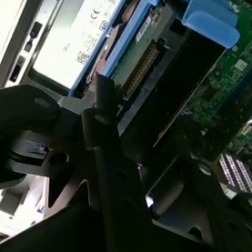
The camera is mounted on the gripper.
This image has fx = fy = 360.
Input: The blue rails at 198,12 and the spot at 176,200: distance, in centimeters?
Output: Estimated: 6.2 centimeters.
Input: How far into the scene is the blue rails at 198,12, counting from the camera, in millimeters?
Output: Close to 119 millimeters.
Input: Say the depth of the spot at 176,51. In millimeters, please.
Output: Estimated at 125 millimeters.
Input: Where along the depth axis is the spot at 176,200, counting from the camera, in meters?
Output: I'd estimate 0.118 meters.
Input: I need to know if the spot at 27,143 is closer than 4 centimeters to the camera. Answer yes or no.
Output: No
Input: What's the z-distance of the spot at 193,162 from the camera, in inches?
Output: 4.8 inches or so.
